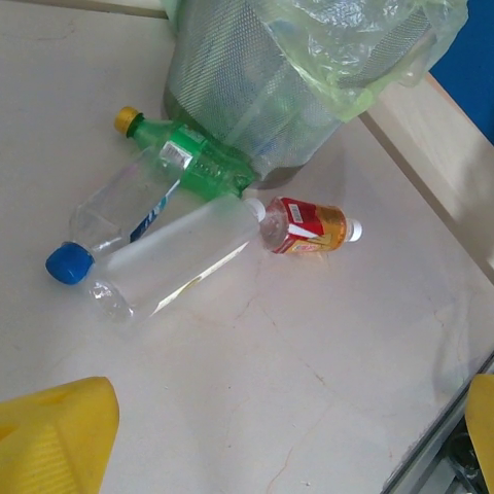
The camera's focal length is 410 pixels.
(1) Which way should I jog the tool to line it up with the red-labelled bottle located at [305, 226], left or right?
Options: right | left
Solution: right
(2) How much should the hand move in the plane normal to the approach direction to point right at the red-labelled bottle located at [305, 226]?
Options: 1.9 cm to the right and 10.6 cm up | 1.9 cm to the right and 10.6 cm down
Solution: 1.9 cm to the right and 10.6 cm down
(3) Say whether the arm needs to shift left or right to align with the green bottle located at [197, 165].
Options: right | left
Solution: left
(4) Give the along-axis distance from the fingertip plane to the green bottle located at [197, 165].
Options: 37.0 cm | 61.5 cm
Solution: 37.0 cm
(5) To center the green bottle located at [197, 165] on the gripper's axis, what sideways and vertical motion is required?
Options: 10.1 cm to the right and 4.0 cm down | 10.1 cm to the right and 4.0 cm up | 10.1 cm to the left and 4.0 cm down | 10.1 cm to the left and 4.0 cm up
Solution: 10.1 cm to the left and 4.0 cm down
